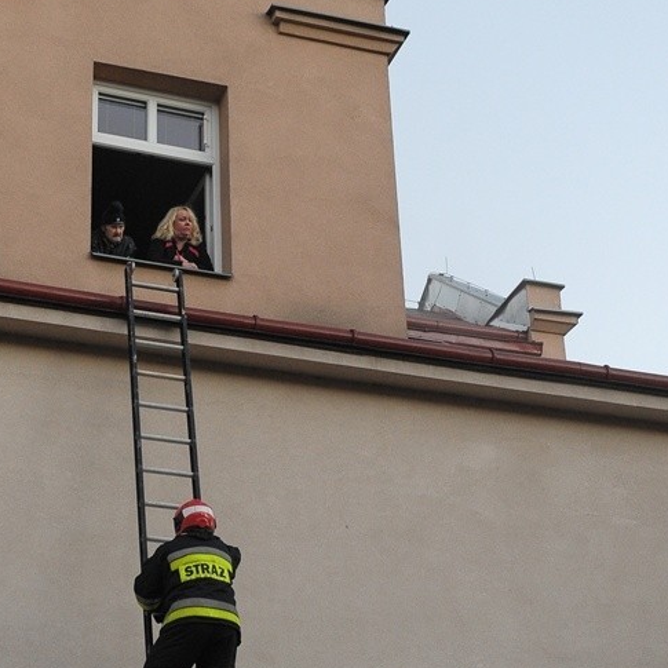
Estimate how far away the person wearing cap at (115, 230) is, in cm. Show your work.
Opposite edges: (113, 202), (113, 257)
Real span ~ 35.9 cm
Span in the image = 257 - 202 = 55 px
Focal length ~ 1760 px
Distance = focal length * real span / span in the image = 1760 * 35.9 / 55 = 1148.8 cm
